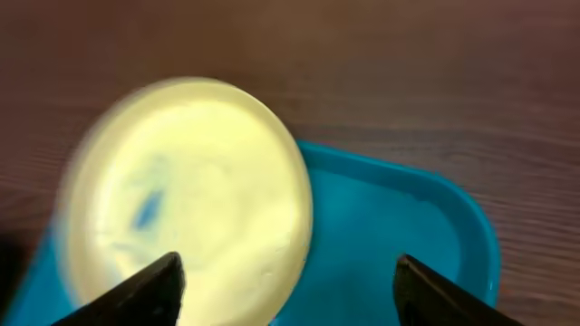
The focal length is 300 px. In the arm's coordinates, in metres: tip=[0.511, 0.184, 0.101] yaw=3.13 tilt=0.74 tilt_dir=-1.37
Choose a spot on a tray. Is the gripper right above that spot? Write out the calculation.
Tray: pixel (398, 225)
Spot straight below the gripper: (317, 259)
Gap right in the picture ≈ 0.053 m
Gap up in the picture ≈ 0.021 m
Picture right, in the arm's axes = (cos(yaw), sin(yaw)) = (cos(3.13), sin(3.13)) = (-1.000, 0.012)
Picture up, in the arm's axes = (-sin(yaw), cos(yaw)) = (-0.012, -1.000)
Move = gap right · picture right + gap up · picture up = 0.053 · (-1.000, 0.012) + 0.021 · (-0.012, -1.000) = (-0.053, -0.020) m
New position = tip + move = (0.511, 0.184) + (-0.053, -0.020) = (0.458, 0.164) m
Length of the move = √((-0.053)² + (-0.020)²) = 0.057 m
Lined up (within 0.02 m)? 0.057 ≥ 0.02, so no
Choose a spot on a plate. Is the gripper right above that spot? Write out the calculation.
Plate: pixel (181, 199)
Spot straight below the gripper: (317, 259)
Gap right in the picture ≈ -0.101 m
Gap up in the picture ≈ 0.042 m
Picture right, in the arm's axes = (cos(yaw), sin(yaw)) = (cos(3.13), sin(3.13)) = (-1.000, 0.012)
Picture up, in the arm's axes = (-sin(yaw), cos(yaw)) = (-0.012, -1.000)
Move = gap right · picture right + gap up · picture up = -0.101 · (-1.000, 0.012) + 0.042 · (-0.012, -1.000) = (0.100, -0.043) m
New position = tip + move = (0.511, 0.184) + (0.100, -0.043) = (0.611, 0.141) m
Length of the move = √(0.100² + (-0.043)²) = 0.109 m
Lined up (within 0.02 m)? 0.109 ≥ 0.02, so no
